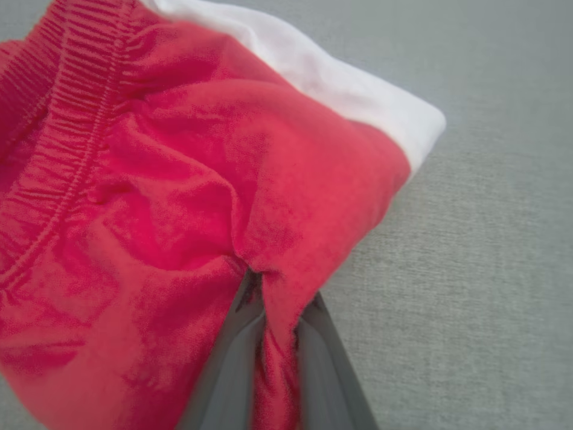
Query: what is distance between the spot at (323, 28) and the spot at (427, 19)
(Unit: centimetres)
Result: 7.0 centimetres
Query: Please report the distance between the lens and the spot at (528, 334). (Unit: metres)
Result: 0.112 metres
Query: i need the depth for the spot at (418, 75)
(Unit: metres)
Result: 0.173 metres
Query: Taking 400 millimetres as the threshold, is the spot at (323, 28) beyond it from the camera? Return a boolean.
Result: false
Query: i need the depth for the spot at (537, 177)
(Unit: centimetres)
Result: 14.4 centimetres
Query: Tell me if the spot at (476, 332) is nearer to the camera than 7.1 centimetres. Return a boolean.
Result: false
